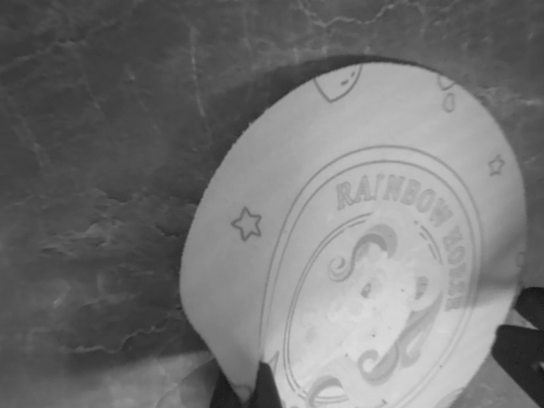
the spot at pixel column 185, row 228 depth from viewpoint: 9.1 centimetres
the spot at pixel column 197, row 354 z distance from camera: 10.3 centimetres
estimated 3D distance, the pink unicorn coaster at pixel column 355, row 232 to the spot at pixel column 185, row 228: 6.6 centimetres
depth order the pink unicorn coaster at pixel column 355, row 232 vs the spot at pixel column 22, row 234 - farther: the pink unicorn coaster at pixel column 355, row 232
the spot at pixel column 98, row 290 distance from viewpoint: 8.4 centimetres
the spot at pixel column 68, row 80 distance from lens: 7.1 centimetres
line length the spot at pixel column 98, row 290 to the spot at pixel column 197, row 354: 4.2 centimetres
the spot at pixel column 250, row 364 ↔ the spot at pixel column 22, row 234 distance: 8.9 centimetres
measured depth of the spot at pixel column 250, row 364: 11.1 centimetres
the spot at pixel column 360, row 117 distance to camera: 10.8 centimetres
